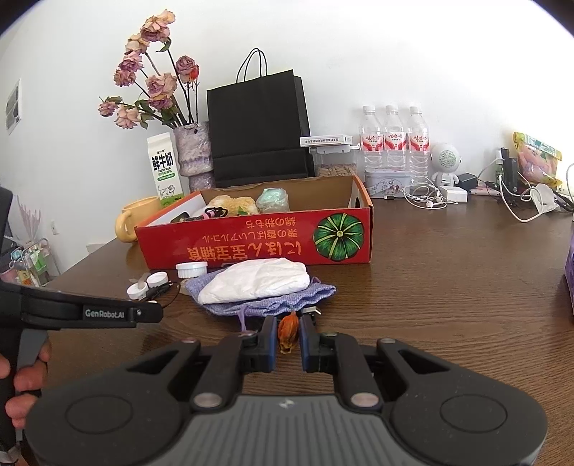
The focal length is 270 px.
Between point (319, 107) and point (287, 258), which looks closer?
point (287, 258)

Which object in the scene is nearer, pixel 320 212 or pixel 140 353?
pixel 140 353

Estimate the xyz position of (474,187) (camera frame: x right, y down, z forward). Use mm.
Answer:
(504, -192, 571)

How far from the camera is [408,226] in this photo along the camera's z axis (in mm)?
413

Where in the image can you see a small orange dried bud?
[288,332]

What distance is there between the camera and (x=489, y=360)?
0.502 feet

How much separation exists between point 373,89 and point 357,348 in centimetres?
72.0

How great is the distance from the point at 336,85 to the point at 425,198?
1.245 ft

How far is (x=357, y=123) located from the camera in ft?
2.082

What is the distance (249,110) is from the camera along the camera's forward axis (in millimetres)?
590

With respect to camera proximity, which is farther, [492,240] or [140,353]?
[492,240]

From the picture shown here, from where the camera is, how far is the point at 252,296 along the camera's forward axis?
24.8 centimetres

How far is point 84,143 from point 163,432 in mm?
1345

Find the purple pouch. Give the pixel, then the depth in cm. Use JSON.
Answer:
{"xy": [273, 303], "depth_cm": 20.9}

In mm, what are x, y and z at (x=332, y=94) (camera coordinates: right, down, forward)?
(121, -443, 612)

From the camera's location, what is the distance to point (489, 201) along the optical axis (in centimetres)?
49.7

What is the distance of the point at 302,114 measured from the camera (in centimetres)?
58.3

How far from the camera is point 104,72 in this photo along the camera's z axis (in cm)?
69.8

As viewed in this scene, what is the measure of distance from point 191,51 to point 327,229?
790 mm
